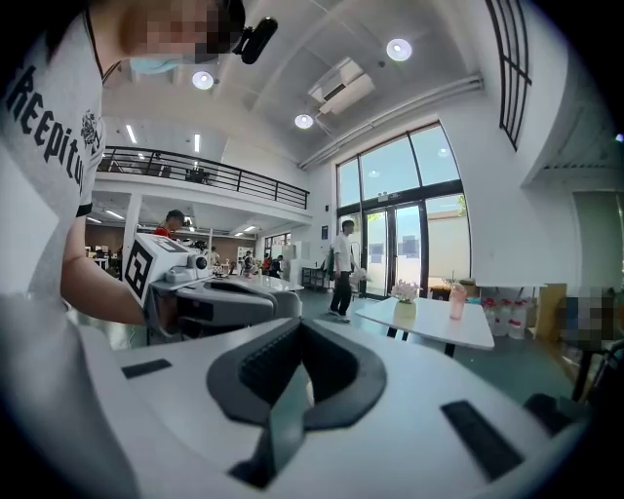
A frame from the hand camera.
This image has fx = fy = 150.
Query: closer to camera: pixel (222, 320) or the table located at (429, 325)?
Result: pixel (222, 320)
